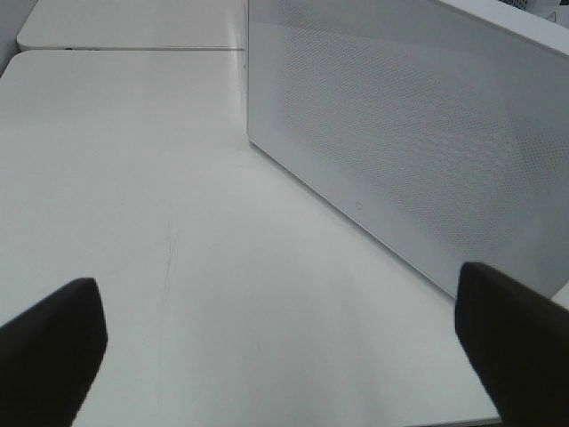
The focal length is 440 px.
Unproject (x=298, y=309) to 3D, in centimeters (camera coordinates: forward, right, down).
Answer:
(41.2, 1.4, 10.8)

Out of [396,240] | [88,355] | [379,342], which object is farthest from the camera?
[396,240]

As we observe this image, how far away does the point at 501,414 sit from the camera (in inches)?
4.07

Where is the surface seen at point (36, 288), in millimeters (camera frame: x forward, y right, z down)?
(412, -229, 88)

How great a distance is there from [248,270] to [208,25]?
51.5cm

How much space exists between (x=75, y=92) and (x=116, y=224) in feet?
0.85

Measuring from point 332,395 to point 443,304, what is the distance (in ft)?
0.47

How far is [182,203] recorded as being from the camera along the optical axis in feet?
1.62

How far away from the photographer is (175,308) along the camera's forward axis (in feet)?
1.33

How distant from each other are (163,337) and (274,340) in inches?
3.83

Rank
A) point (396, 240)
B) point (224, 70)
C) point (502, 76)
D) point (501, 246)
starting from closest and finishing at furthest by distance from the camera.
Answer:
point (502, 76) < point (501, 246) < point (396, 240) < point (224, 70)

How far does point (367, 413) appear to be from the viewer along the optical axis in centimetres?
35.3

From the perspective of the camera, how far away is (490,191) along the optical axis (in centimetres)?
33.1

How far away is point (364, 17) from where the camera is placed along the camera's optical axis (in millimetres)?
339

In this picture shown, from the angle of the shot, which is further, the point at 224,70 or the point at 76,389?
the point at 224,70

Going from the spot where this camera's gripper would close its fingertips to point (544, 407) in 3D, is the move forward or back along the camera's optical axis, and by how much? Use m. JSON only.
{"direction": "back", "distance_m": 0.034}

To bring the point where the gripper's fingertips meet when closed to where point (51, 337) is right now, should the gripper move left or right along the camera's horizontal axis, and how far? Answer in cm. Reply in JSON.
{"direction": "left", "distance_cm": 5.0}

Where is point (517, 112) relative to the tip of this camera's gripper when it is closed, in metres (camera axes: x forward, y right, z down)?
(0.165, 0.152, -0.084)

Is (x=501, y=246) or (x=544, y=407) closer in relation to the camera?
(x=544, y=407)

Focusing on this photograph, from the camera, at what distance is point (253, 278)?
0.43 metres

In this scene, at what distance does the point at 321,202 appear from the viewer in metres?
0.51

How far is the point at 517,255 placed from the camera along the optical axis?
1.117ft

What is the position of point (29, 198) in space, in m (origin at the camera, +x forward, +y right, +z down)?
(0.486, -0.277, 0.005)

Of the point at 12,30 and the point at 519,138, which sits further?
the point at 12,30

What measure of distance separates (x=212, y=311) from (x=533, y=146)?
0.29 metres

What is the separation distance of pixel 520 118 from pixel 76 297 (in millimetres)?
282

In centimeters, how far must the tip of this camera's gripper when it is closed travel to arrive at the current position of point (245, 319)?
29.5
